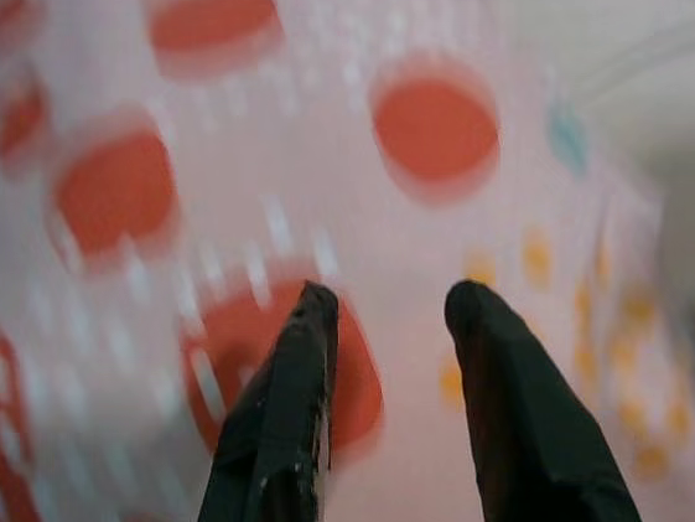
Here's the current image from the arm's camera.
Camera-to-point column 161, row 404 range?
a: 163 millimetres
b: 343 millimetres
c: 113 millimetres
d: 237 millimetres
a
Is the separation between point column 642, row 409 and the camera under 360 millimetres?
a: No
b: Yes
b
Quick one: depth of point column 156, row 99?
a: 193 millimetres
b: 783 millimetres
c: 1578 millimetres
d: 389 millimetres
a
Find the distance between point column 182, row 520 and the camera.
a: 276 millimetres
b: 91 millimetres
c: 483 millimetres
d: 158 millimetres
d
